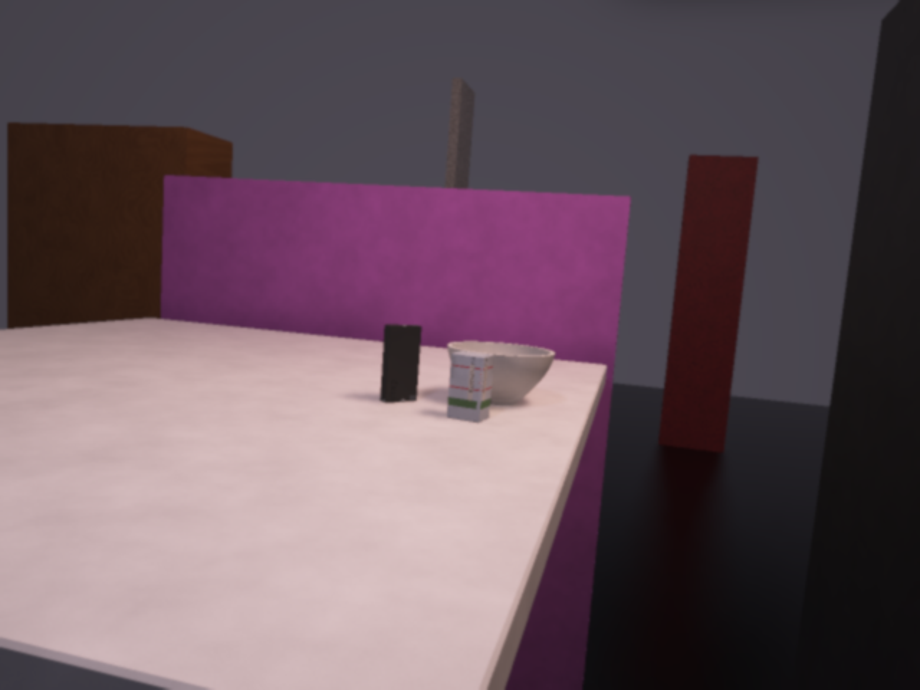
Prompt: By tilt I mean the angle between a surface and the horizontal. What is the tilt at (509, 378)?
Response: 59°.

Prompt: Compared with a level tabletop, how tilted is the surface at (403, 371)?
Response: 90°.

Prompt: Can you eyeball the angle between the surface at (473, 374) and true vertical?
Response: 0°.

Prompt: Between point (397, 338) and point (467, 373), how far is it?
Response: 9.2 cm.

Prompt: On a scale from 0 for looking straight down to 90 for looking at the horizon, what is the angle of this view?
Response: 84°.

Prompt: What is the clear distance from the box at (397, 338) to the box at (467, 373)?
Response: 6.0 cm.

